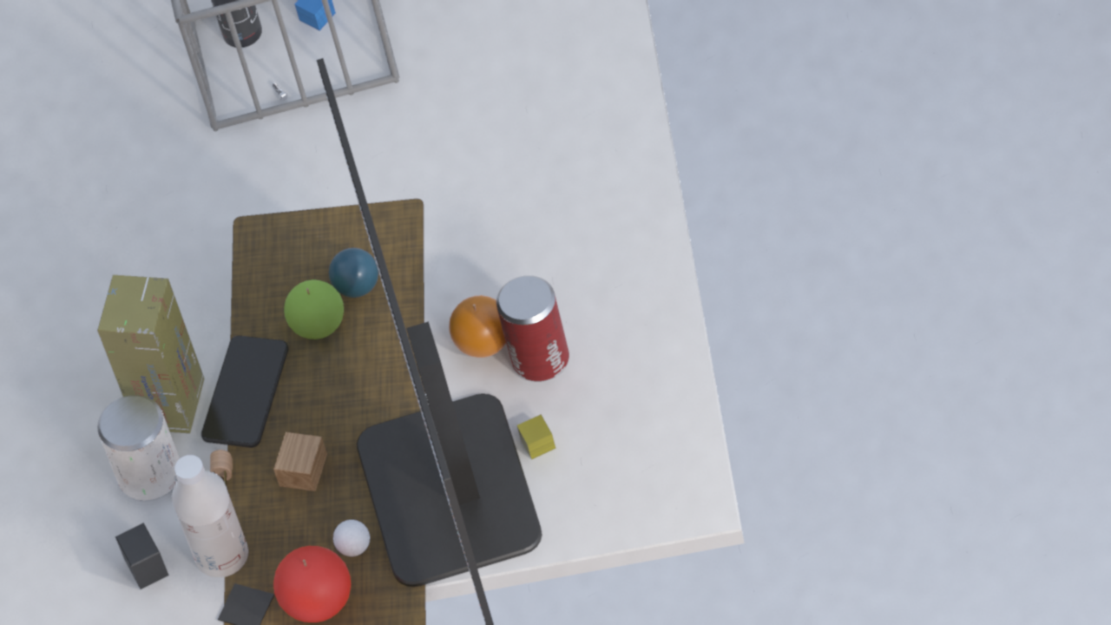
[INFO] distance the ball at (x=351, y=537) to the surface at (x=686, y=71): 1.62 m
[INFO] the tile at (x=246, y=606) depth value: 5.16 m
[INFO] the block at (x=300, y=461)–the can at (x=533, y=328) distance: 0.30 m
